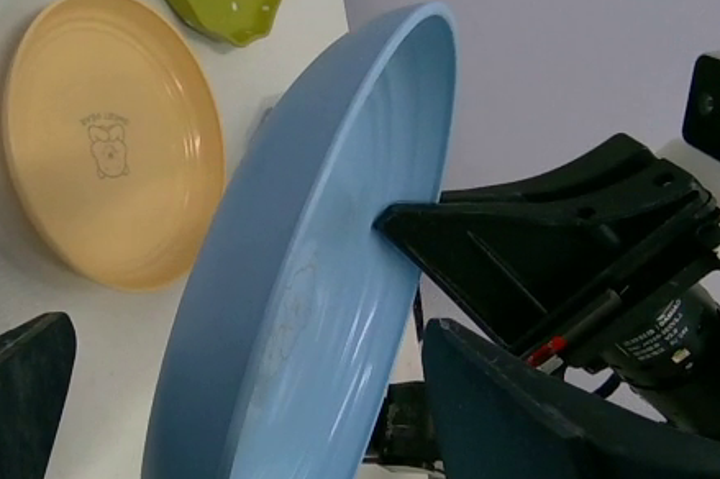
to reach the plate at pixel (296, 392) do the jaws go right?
yep
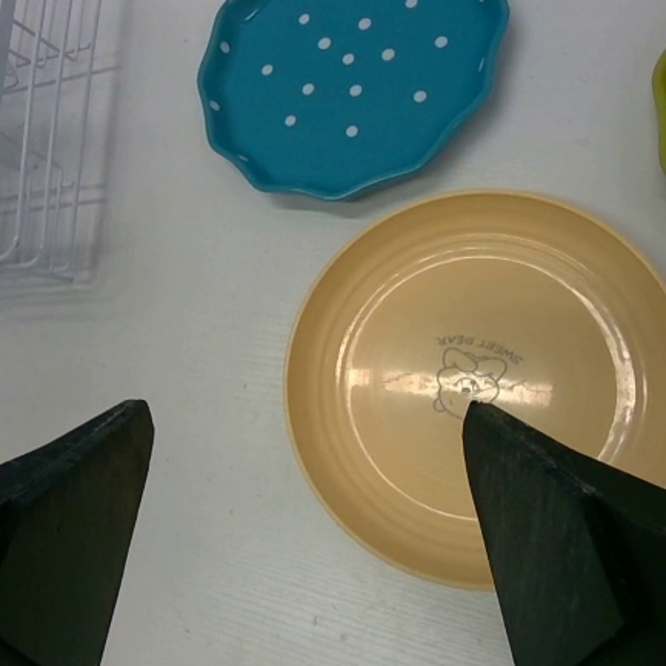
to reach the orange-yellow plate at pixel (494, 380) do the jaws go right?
yep
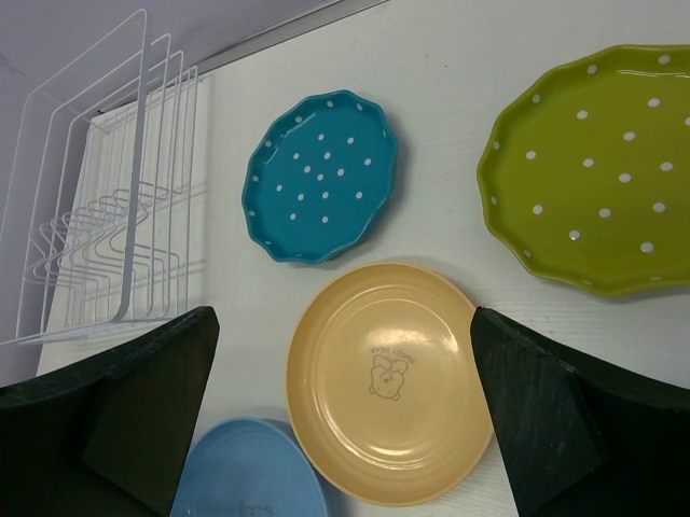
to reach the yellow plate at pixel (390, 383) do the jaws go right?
yep
